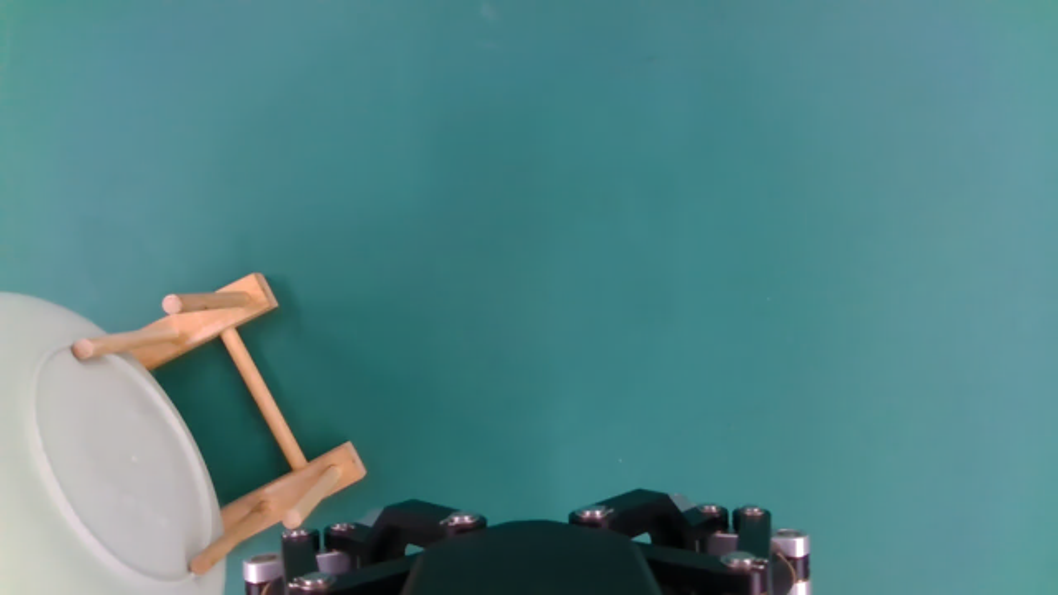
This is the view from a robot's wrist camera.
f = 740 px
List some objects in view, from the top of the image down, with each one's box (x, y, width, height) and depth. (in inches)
1. wooden dish rack: [71, 273, 294, 302]; 17.1 in
2. white plate: [0, 293, 223, 302]; 12.7 in

